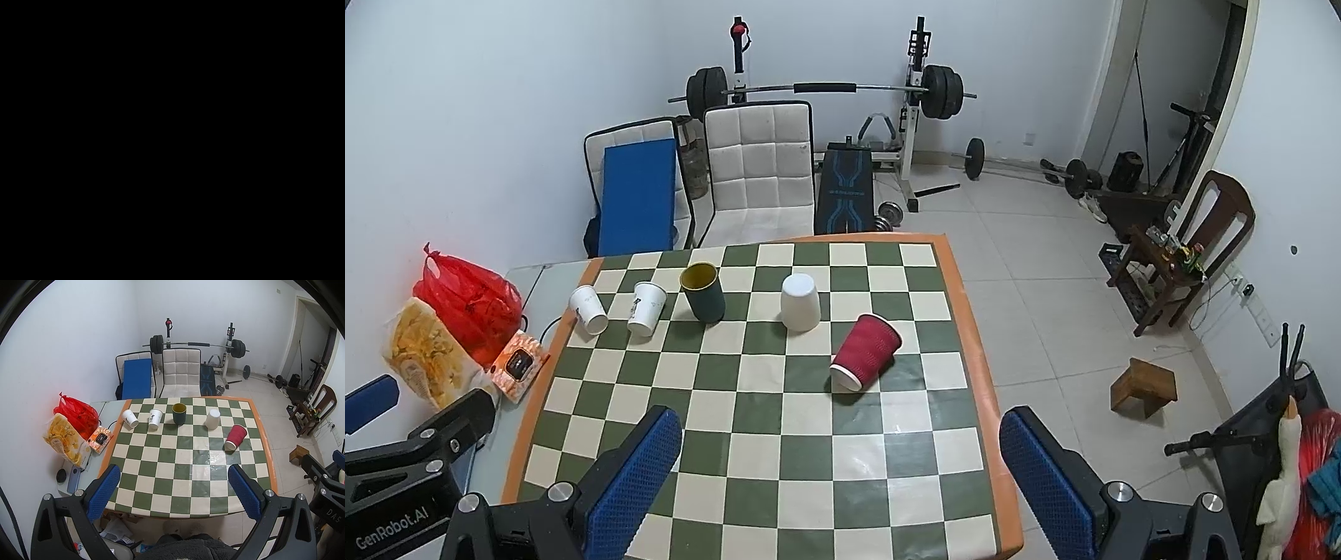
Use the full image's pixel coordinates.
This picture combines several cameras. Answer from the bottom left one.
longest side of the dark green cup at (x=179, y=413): 4.6 inches
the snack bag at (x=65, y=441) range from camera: 17.1 inches
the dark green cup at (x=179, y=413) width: 2.6 inches
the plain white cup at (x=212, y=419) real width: 2.7 inches
